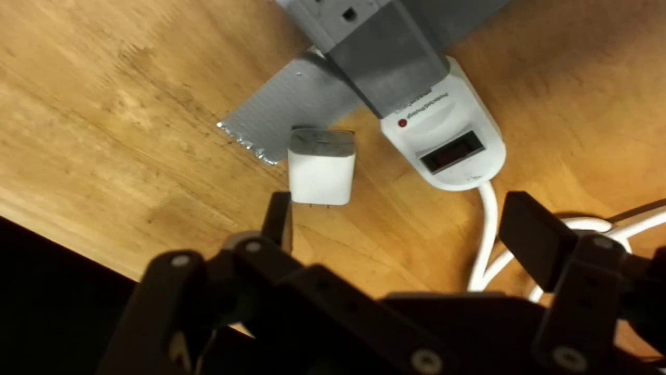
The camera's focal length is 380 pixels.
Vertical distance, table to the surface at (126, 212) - 0.0 cm
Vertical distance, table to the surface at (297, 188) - 2.9 cm
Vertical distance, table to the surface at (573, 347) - 18.0 cm
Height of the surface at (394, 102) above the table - 3.1 cm
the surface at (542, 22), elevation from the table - 0.0 cm
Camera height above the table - 21.3 cm
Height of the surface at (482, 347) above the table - 17.7 cm
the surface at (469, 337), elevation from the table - 17.4 cm
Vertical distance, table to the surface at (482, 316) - 16.8 cm
